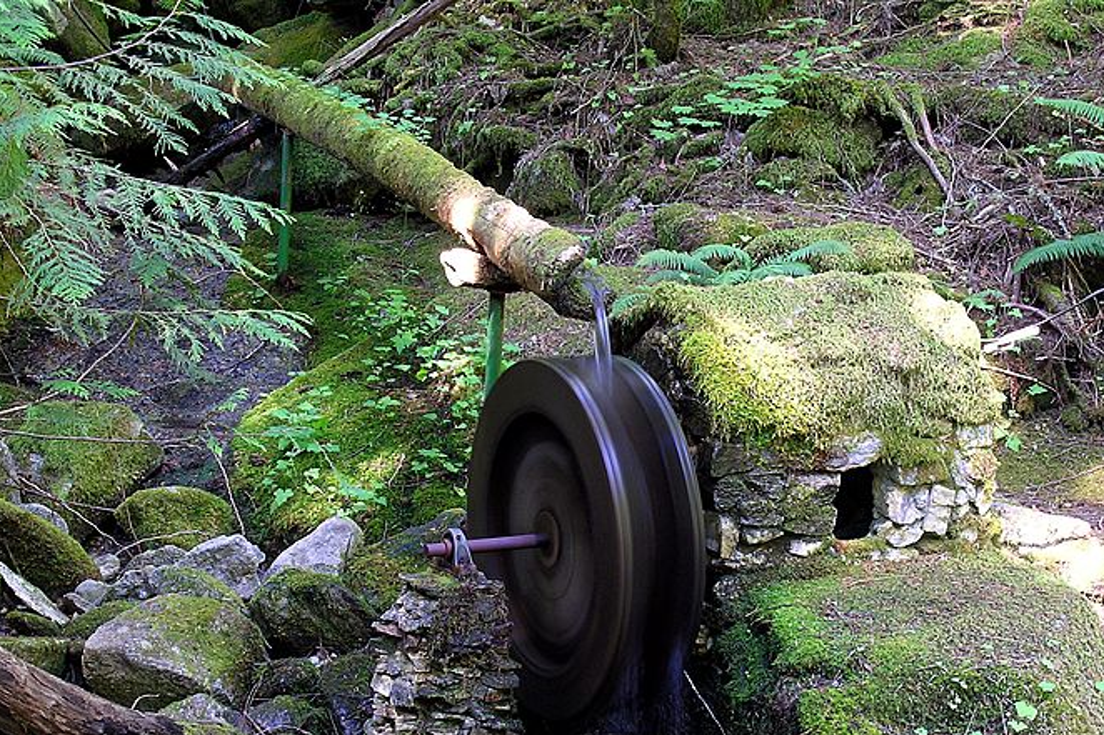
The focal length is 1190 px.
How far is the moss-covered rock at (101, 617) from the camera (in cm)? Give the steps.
Endpoints: (67, 638), (123, 599)
Real size ~ 28.2 cm
Size in the image = sqrt((123 - 67)**2 + (638 - 599)**2) = 68 px
Depth = focal length * real size / size in the image = 1190 * 28.2 / 68 = 493.5 cm
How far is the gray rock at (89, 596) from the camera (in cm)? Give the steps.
Endpoints: (72, 609), (105, 582)
Real size ~ 20.1 cm
Size in the image = sqrt((105 - 72)**2 + (609 - 582)**2) = 43 px
Depth = focal length * real size / size in the image = 1190 * 20.1 / 43 = 556.3 cm
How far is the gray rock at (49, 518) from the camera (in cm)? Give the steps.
Endpoints: (21, 504), (70, 533)
Real size ~ 29.8 cm
Size in the image = sqrt((70 - 21)**2 + (533 - 504)**2) = 57 px
Depth = focal length * real size / size in the image = 1190 * 29.8 / 57 = 622.1 cm
